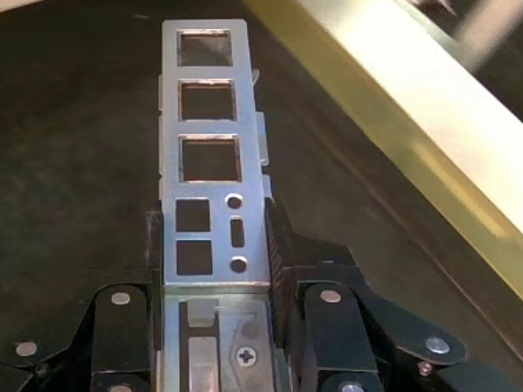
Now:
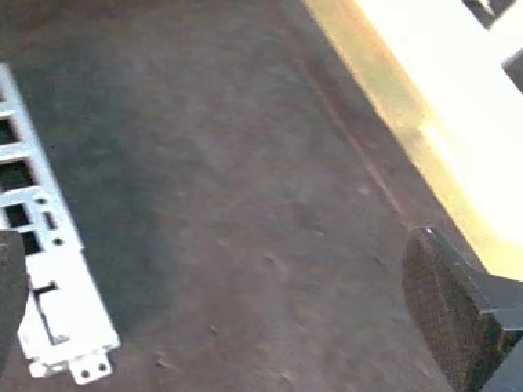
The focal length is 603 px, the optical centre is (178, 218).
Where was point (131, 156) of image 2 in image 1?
hidden
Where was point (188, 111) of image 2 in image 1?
hidden
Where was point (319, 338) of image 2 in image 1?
hidden
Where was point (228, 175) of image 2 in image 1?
hidden
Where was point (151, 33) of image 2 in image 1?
hidden
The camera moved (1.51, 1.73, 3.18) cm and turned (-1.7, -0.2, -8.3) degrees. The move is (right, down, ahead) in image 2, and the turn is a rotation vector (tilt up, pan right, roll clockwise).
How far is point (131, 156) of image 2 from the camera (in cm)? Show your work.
In image 1: hidden, so can't triangulate
Estimated depth: about 28.2 cm
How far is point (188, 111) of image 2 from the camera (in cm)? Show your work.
In image 1: hidden, so can't triangulate
Estimated depth: about 30.5 cm
